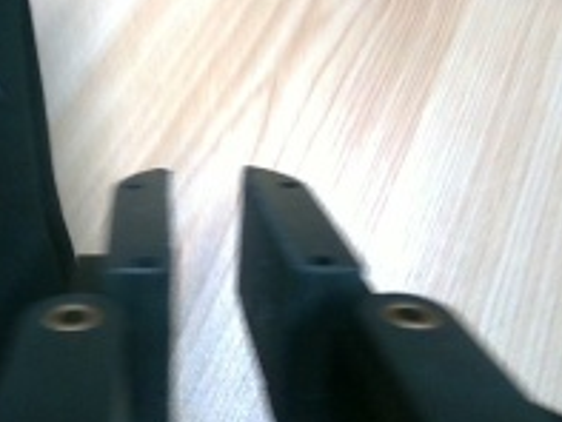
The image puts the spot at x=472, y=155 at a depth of 17.4 centimeters.
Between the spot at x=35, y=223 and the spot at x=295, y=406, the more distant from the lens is the spot at x=35, y=223.
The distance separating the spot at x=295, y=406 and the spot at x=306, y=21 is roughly 11.4 centimeters.
